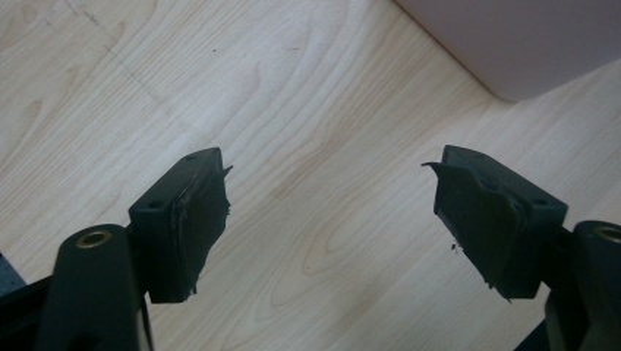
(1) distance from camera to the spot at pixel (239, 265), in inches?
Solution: Depth: 9 in.
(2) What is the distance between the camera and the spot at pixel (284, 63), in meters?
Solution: I'd estimate 0.23 m.
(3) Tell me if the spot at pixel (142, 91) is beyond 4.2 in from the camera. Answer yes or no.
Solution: yes
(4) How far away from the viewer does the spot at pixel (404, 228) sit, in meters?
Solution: That's 0.22 m.
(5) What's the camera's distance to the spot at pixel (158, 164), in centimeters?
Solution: The spot at pixel (158, 164) sits about 23 cm away.
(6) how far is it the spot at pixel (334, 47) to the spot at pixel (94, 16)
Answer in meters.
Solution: Straight line: 0.18 m.
